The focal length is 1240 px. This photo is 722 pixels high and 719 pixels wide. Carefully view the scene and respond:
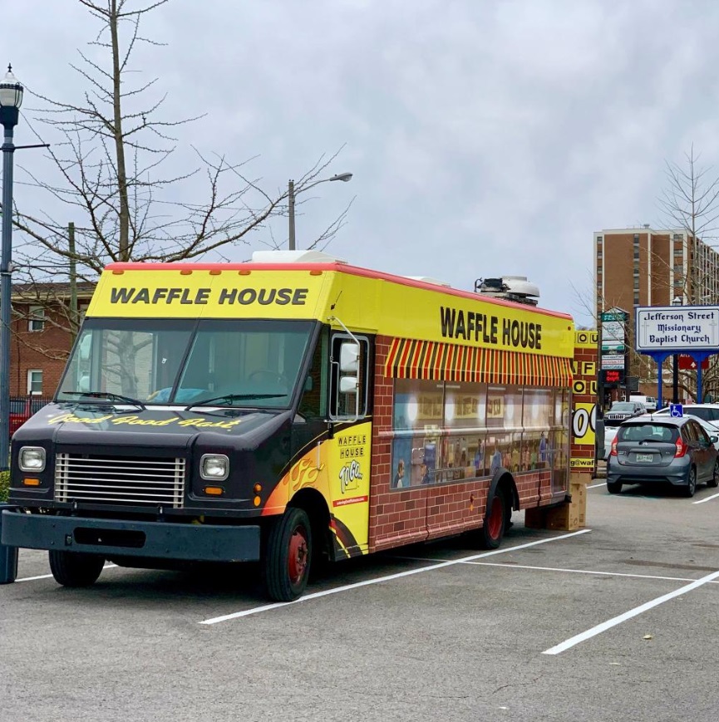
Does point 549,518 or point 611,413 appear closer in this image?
point 549,518

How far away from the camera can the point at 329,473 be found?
34.9ft

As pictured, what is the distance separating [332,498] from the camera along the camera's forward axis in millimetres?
10656

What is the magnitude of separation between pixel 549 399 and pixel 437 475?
391 centimetres

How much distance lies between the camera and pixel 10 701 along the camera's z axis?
6.61 meters

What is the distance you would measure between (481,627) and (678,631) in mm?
1504

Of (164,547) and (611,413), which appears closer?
(164,547)

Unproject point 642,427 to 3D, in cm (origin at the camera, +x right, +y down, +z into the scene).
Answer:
(567, 133, 2495)

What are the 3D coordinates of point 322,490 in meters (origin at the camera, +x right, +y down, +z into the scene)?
(-0.31, 1.09, 10.50)

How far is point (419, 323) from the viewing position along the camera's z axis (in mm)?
12398

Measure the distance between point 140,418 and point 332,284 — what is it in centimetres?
201

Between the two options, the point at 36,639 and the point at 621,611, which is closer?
the point at 36,639

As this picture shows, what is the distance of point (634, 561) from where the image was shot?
13820 mm

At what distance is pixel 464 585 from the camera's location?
11531 mm

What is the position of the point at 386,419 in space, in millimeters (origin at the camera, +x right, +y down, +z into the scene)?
(250, 555, 11703)

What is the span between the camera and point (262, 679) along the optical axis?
7.29 meters

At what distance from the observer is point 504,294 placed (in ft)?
52.3

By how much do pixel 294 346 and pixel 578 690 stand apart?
420 centimetres

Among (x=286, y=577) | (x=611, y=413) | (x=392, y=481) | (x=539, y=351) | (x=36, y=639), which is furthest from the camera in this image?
(x=611, y=413)

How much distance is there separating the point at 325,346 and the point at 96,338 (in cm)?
204

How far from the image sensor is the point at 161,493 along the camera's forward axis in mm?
9609

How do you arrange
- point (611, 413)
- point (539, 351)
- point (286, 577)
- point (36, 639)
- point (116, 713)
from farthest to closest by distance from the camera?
point (611, 413) → point (539, 351) → point (286, 577) → point (36, 639) → point (116, 713)

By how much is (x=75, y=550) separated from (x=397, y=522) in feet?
11.2
